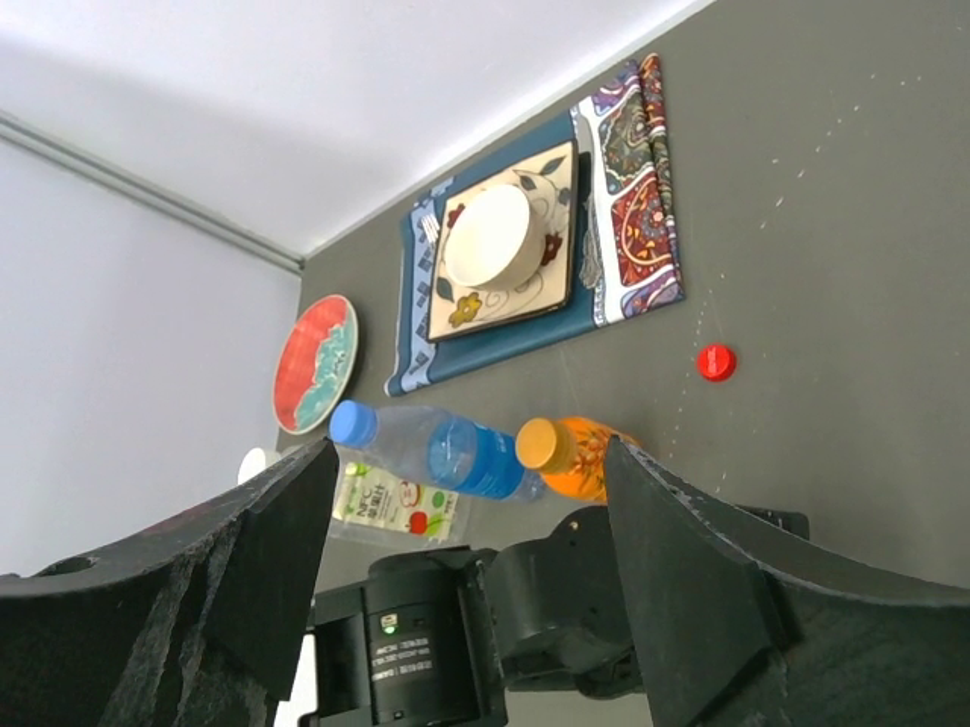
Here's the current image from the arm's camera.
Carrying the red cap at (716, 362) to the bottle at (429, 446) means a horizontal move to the left in the frame.
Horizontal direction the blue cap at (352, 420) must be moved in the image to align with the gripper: right.
